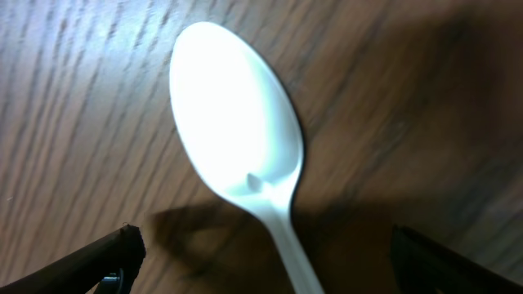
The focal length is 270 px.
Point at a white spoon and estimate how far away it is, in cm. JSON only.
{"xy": [234, 115], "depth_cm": 8.4}
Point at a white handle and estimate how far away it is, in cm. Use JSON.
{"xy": [304, 278], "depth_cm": 10.6}
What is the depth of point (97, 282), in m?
0.072
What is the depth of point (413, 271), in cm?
8.1
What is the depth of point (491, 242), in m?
0.096
